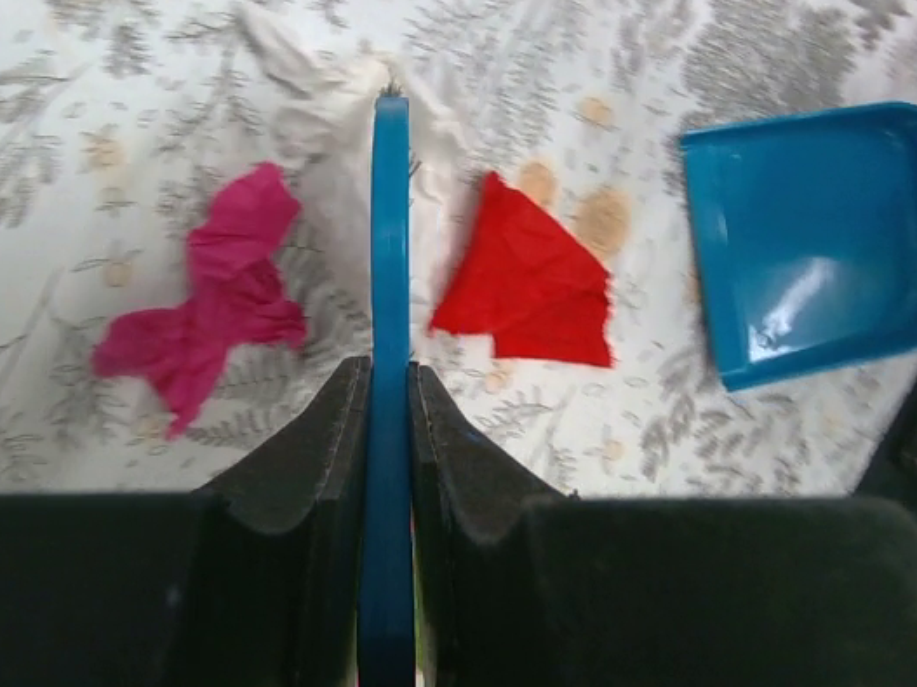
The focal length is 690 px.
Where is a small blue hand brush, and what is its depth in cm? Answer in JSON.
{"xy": [388, 220], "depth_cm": 13.1}
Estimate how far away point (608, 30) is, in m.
0.302
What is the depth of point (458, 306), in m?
0.270
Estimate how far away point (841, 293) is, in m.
0.329
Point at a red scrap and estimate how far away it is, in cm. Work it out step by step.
Position in the image: (531, 291)
Edge pixels: (514, 359), (561, 226)
Size in the image = sqrt((561 - 514)^2 + (359 - 226)^2) = 141 px
Real size: about 6.1 cm
Distance from the camera = focal length * real size / size in the image = 690 * 6.1 / 141 = 29.9 cm
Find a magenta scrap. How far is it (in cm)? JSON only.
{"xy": [220, 308], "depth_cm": 24.4}
